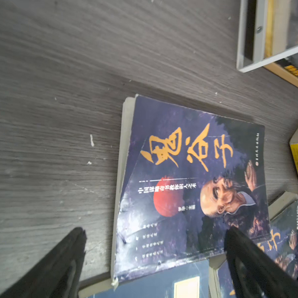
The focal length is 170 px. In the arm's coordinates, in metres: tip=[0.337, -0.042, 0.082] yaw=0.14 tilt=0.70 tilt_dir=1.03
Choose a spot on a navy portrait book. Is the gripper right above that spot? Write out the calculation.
Navy portrait book: pixel (188, 180)
Spot straight below the gripper: (123, 211)
Offset right in the image ≈ 0.071 m
Offset up in the image ≈ 0.018 m
Image right, in the arm's axes = (cos(yaw), sin(yaw)) = (cos(0.14), sin(0.14)) = (0.990, 0.140)
Image up, in the arm's axes = (-sin(yaw), cos(yaw)) = (-0.140, 0.990)
Move = offset right · image right + offset up · image up = 0.071 · (0.990, 0.140) + 0.018 · (-0.140, 0.990) = (0.068, 0.028) m
Target = tip + move = (0.337, -0.042) + (0.068, 0.028) = (0.405, -0.014) m
Length of the move = √(0.068² + 0.028²) = 0.074 m
Lined up (within 0.02 m)? 0.074 ≥ 0.02, so no
